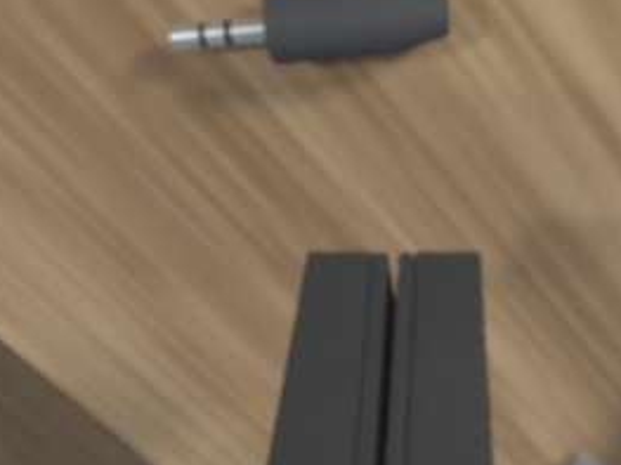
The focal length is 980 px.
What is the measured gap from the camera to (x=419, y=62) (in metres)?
0.140

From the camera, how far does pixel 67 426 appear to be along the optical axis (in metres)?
1.587

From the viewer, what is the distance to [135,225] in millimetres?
164

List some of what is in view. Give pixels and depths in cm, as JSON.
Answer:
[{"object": "plug", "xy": [331, 22], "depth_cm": 12.7}]

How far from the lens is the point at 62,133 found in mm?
155

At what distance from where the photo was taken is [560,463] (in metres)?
0.187
